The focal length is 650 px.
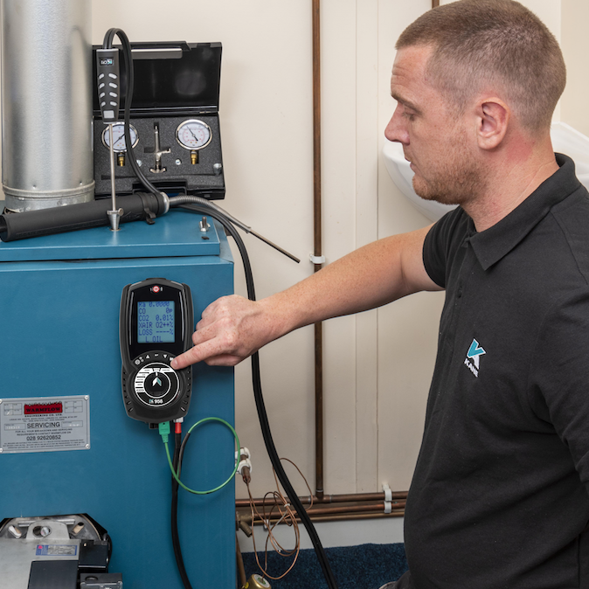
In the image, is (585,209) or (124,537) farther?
(124,537)

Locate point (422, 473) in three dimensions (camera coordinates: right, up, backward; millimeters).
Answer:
(199, -277, -1014)

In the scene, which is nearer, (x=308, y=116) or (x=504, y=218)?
(x=504, y=218)

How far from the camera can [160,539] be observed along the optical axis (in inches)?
40.1

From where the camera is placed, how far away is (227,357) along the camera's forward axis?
97 cm

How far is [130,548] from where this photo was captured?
39.8 inches

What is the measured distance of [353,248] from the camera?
178 cm

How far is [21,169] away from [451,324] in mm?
768

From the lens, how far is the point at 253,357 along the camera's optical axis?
47.7 inches

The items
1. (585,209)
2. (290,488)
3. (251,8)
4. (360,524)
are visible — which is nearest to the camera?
(585,209)

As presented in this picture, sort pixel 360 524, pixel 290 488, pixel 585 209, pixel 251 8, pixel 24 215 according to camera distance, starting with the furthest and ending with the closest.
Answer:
pixel 360 524, pixel 251 8, pixel 290 488, pixel 24 215, pixel 585 209

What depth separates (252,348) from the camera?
1.02 m

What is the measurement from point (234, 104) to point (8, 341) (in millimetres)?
971

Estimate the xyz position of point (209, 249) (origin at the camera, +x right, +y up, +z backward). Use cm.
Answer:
(-13, 7, -98)

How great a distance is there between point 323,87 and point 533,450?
1.16 metres

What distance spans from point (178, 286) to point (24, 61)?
507 mm

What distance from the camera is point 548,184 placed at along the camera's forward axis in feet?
2.73

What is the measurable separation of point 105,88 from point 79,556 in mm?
707

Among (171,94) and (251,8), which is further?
(251,8)

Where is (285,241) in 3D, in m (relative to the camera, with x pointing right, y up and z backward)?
(-0.02, 0.14, -1.77)

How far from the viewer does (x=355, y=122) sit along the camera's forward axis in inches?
67.7

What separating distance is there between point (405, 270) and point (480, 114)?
397 mm

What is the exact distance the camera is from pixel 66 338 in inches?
36.9
